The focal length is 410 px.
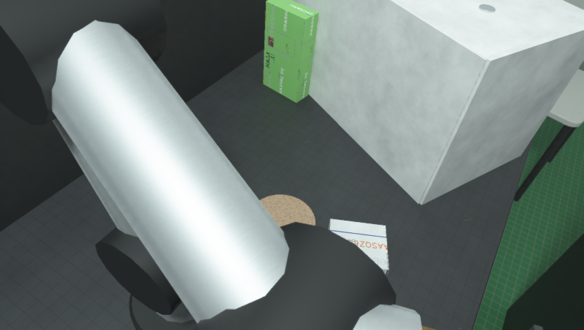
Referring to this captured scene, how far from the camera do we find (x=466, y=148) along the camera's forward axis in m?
0.619

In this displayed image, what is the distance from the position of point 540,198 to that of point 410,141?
154.6cm

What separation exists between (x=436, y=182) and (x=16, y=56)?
565 mm

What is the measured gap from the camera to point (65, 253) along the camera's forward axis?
1.851ft

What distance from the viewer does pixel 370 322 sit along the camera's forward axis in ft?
0.737

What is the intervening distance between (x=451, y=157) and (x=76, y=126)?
0.515m

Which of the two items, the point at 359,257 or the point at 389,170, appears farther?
the point at 389,170

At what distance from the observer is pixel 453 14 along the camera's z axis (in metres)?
0.568

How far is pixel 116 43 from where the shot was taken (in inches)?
10.44

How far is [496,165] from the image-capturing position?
743 mm

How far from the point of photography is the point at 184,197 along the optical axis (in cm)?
23.3

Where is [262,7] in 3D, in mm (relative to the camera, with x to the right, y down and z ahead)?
(-82, -443, 1162)

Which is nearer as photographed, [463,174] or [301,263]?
[301,263]

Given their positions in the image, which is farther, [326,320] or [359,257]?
[359,257]

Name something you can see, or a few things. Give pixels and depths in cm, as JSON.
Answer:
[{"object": "box", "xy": [289, 47], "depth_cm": 77.3}]

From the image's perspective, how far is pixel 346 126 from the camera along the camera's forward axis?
78.3 centimetres

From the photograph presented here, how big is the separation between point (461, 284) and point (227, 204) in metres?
0.460

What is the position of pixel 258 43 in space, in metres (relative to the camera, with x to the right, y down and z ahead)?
(-0.099, -0.360, 1.228)
